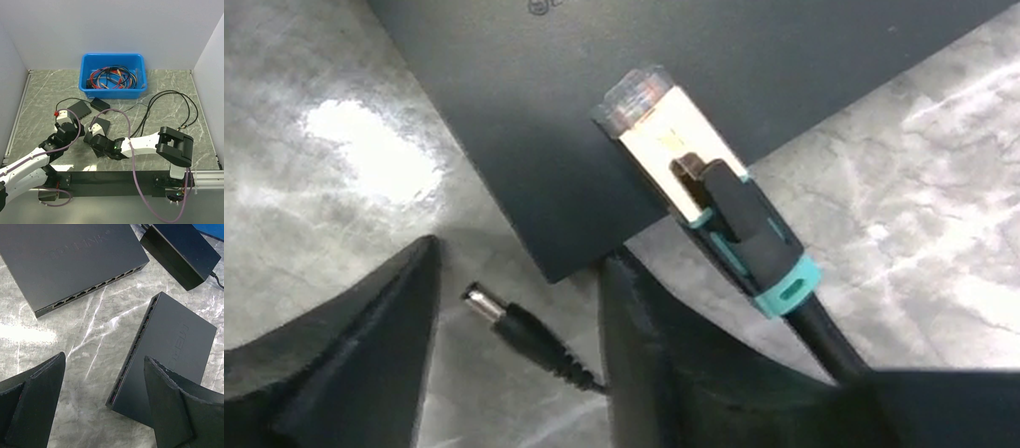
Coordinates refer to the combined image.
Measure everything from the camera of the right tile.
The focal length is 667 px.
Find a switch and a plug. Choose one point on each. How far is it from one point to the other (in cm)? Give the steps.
Switch: at (741, 215), depth ≈ 9.2 cm
Plug: at (498, 318), depth ≈ 15.3 cm
Offset across the image ≈ 4.7 cm
Depth offset = 15.3 - 9.2 = 6.1 cm
Straight-line distance = √(offset across the image² + depth offset²) = √(4.7² + 6.1²) = 7.7 cm
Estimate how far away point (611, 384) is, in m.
0.130
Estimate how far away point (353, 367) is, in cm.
8.9
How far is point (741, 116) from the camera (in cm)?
12.1
